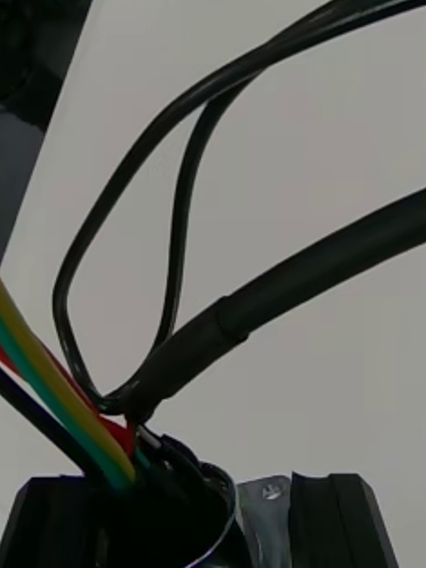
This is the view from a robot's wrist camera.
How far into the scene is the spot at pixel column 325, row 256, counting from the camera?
about 80 mm
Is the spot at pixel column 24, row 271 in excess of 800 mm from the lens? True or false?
false
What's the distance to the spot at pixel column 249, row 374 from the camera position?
about 298 mm
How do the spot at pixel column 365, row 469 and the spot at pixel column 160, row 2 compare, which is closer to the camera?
the spot at pixel column 365, row 469
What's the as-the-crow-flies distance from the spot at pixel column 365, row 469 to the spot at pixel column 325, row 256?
about 212 mm
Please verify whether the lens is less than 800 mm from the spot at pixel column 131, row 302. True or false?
true
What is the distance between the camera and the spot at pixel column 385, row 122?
about 294 mm
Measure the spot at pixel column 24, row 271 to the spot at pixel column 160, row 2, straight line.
about 152 mm
